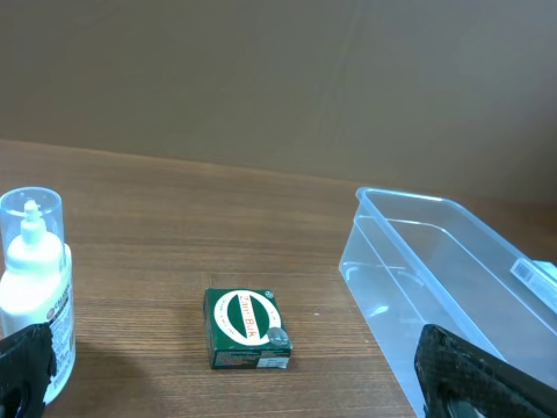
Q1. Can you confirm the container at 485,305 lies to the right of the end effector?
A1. yes

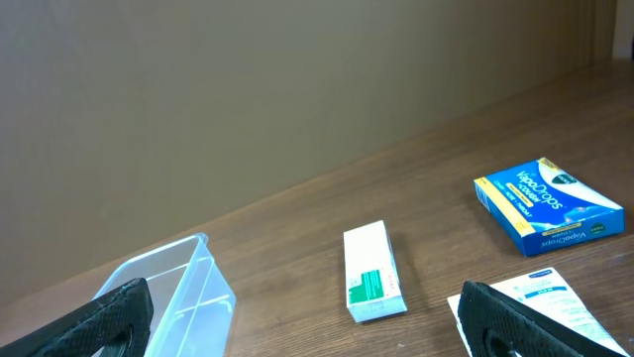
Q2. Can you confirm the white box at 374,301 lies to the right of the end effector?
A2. yes

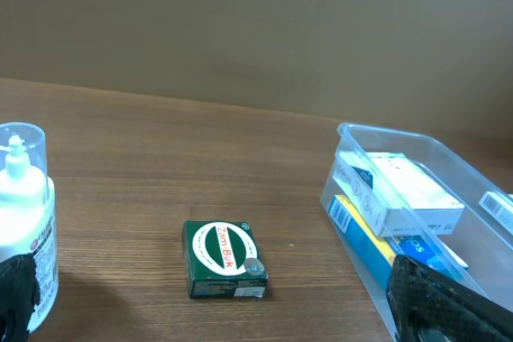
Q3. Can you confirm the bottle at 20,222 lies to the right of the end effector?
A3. no

